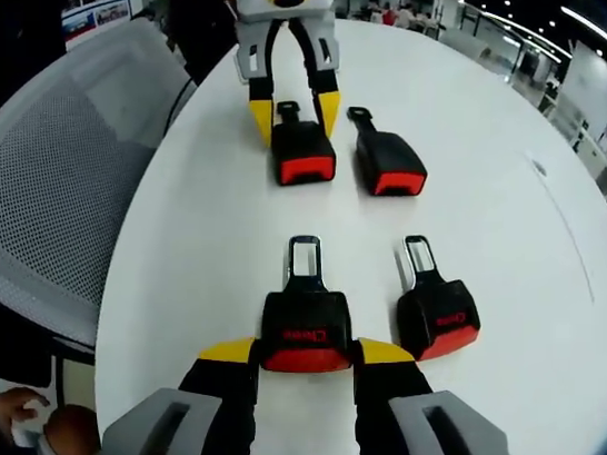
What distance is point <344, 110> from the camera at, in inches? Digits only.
11.3
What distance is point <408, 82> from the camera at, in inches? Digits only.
14.8
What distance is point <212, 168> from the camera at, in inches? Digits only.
8.8
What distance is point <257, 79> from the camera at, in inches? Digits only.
7.2
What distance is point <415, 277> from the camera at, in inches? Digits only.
5.8
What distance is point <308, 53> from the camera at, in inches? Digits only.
7.3
